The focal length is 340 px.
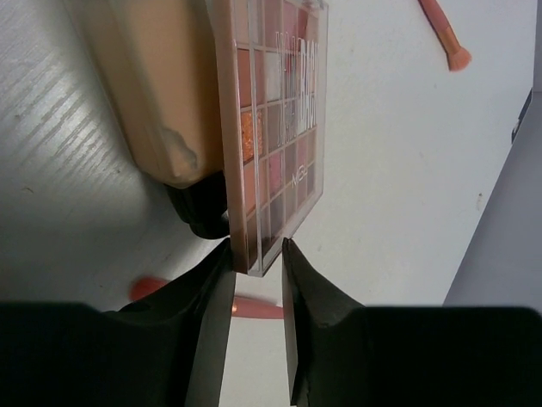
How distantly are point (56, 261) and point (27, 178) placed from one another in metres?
0.031

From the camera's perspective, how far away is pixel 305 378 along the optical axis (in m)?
0.065

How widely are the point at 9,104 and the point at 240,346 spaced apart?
0.557 ft

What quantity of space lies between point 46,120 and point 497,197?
68.3cm

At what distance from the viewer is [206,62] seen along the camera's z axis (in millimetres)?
112

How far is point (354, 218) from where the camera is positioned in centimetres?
26.9

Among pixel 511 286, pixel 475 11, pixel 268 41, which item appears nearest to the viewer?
pixel 268 41

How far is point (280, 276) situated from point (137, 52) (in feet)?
0.517

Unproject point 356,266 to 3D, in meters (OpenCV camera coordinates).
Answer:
(0.074, 0.055, 0.291)

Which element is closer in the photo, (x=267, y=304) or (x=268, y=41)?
(x=268, y=41)

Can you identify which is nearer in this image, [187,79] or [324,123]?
[187,79]

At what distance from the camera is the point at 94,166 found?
12.3 centimetres

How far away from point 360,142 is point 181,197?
0.521 feet

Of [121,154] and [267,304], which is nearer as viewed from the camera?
[121,154]

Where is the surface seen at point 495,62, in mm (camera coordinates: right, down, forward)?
(290, -182, 432)

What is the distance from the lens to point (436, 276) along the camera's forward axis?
473mm

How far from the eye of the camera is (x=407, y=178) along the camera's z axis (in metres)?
0.323

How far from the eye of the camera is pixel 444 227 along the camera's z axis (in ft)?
1.455

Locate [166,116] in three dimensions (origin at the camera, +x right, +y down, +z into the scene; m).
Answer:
(-0.033, -0.028, 0.107)

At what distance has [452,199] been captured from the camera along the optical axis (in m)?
0.439

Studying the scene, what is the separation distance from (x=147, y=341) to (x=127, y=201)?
0.099 metres

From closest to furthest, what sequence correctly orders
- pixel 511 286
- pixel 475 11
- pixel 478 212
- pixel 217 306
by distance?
pixel 217 306 < pixel 475 11 < pixel 511 286 < pixel 478 212

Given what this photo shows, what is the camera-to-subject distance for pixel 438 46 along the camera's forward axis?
30.3 centimetres
